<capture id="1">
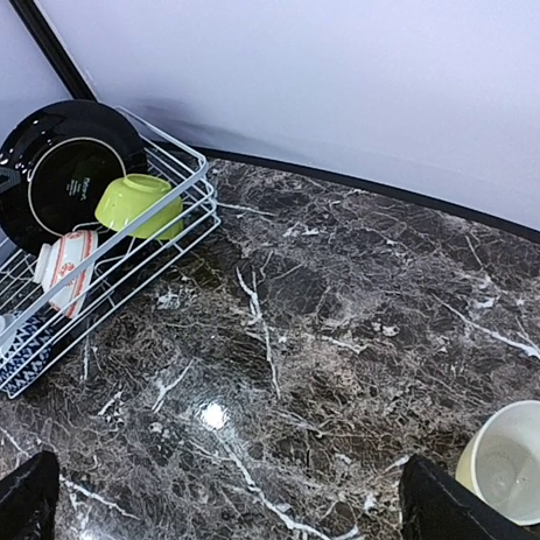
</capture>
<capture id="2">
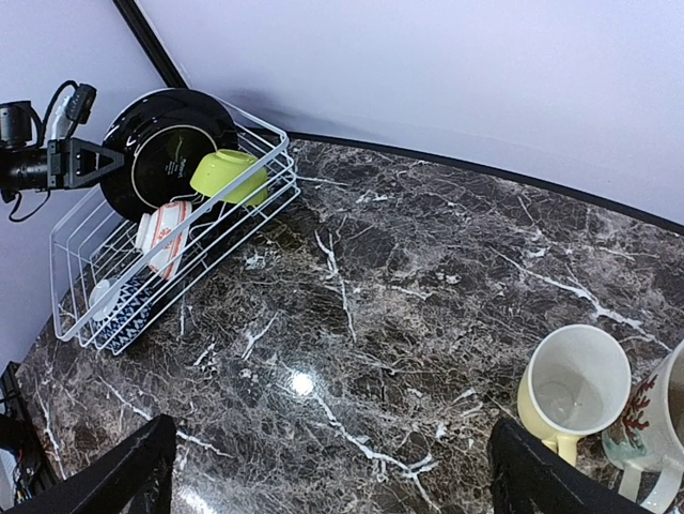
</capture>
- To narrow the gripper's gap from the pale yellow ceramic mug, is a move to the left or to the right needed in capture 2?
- right
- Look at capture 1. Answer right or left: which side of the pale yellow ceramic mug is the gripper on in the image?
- left
